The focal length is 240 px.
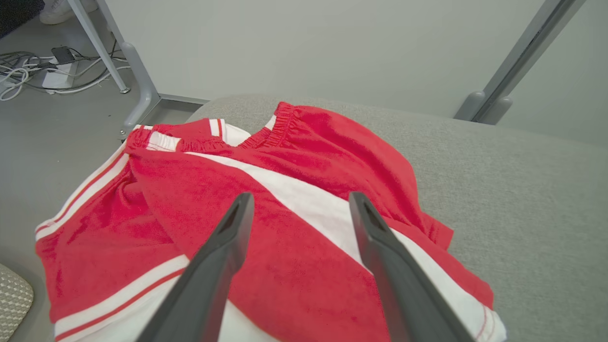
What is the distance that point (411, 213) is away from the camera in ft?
0.67

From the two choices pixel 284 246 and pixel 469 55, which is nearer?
pixel 284 246

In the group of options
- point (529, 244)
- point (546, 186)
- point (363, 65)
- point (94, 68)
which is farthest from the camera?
point (94, 68)

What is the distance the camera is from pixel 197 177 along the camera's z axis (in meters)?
0.17

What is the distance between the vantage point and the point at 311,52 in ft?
1.96

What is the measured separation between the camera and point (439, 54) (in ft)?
1.79

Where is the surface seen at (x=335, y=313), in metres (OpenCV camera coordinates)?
(0.019, 0.089, 0.153)

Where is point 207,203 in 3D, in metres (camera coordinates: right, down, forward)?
(-0.068, 0.022, 0.170)

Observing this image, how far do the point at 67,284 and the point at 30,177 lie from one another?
0.86 meters

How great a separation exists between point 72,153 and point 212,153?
842 mm

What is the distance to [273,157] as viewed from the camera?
0.685ft

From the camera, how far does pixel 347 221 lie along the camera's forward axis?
0.580 ft

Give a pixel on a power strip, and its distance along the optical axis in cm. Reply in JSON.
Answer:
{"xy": [48, 73], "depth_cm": 87.9}

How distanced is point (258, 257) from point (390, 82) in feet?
2.00

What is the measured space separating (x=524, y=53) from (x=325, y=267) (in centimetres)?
67.3

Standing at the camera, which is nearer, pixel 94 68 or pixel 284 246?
pixel 284 246

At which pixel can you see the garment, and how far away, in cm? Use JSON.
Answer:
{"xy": [287, 225], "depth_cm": 17.3}

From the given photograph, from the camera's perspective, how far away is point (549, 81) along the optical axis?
54.4 centimetres

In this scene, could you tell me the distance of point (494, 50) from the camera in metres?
0.52
